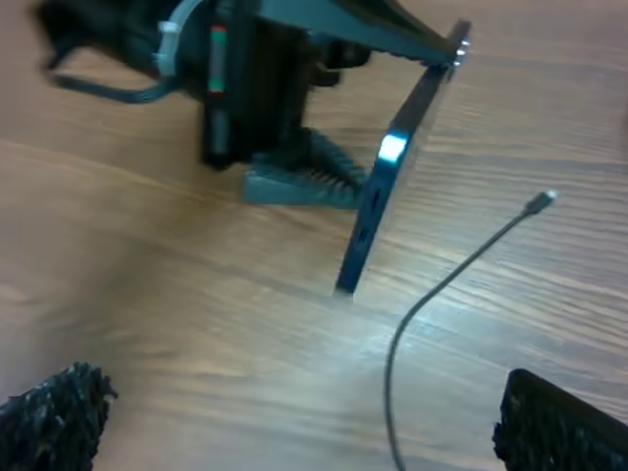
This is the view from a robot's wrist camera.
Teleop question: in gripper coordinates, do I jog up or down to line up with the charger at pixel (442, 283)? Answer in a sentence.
To aim directly at the charger at pixel (442, 283), the end effector must shift, in its own frame, down.
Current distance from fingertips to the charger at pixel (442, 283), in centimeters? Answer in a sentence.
From the end effector fingertips to the charger at pixel (442, 283) it is 31.0 centimeters.
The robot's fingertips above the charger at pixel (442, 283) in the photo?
No.
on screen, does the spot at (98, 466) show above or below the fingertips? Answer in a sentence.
In the camera image, the spot at (98, 466) is below the fingertips.
